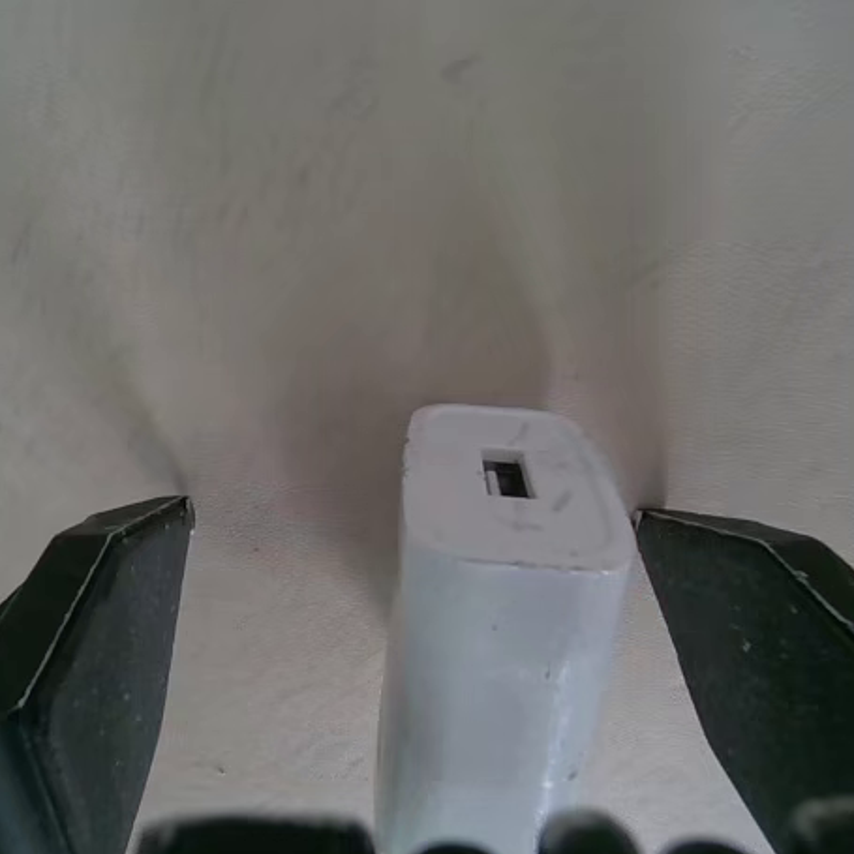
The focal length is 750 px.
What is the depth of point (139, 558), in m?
0.080
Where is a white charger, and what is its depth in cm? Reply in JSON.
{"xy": [515, 526], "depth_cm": 7.8}
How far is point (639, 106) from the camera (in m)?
0.087
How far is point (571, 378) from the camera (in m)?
0.100
